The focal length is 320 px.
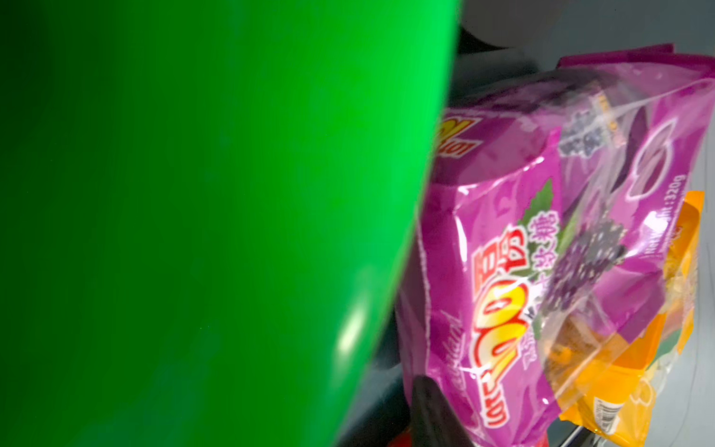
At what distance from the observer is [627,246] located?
13.5cm

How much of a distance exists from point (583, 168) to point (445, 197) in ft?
0.172

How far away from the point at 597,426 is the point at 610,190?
221 mm

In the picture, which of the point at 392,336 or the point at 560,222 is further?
the point at 392,336

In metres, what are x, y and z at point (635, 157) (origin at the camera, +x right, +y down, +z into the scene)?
(0.101, -0.023, 0.112)

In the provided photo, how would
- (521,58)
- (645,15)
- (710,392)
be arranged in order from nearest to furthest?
(521,58) < (645,15) < (710,392)

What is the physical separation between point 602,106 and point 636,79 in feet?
0.083

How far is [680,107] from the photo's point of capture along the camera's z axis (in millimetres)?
112

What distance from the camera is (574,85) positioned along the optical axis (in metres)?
0.105

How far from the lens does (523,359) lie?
11.3 cm

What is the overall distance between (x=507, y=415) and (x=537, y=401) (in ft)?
0.064

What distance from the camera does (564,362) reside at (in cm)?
13.4

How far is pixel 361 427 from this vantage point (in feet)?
0.571

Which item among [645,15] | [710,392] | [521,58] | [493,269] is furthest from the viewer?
[710,392]

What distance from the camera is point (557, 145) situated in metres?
0.091

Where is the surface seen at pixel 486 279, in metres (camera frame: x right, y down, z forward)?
(0.038, 0.015, 0.092)

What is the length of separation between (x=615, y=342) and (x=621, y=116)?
0.334 feet

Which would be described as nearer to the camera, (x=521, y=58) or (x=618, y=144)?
(x=618, y=144)

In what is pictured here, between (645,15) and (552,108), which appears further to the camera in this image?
(645,15)

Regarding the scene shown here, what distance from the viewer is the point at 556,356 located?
133 mm

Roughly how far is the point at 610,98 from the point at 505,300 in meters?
0.072

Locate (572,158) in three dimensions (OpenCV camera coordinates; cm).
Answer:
(6.6, -1.9, 9.5)

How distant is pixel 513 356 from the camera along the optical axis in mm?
109
